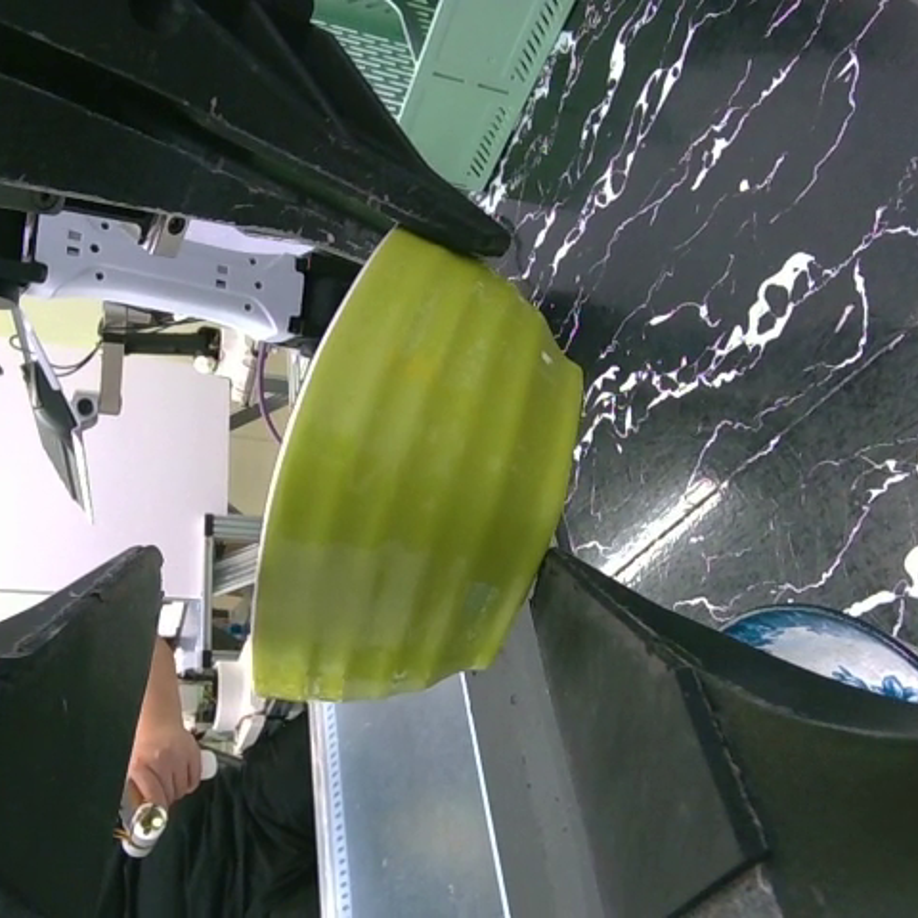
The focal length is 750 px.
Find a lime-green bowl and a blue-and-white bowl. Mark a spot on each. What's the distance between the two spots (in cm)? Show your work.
Lime-green bowl: pixel (425, 459), depth ≈ 12.6 cm
Blue-and-white bowl: pixel (825, 641), depth ≈ 23.6 cm
Offset in the image plane ≈ 15.0 cm
Depth offset = 23.6 - 12.6 = 11.0 cm
Straight-line distance = √(offset in the image plane² + depth offset²) = √(15.0² + 11.0²) = 18.6 cm
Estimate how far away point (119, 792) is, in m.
0.124
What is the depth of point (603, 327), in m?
0.437
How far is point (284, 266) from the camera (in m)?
0.577
